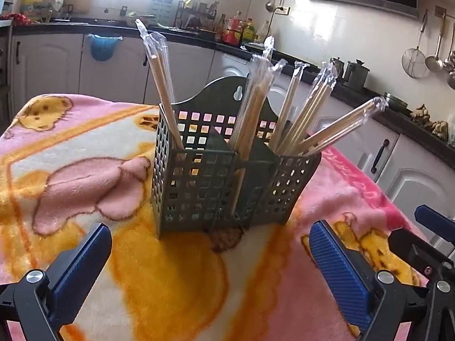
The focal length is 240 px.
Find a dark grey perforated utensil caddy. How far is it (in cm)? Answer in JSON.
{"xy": [192, 180], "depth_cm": 22.4}
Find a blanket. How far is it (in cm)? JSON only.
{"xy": [197, 326], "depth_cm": 16.8}
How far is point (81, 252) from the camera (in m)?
0.082
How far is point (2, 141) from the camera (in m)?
0.311
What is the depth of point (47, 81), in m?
1.084
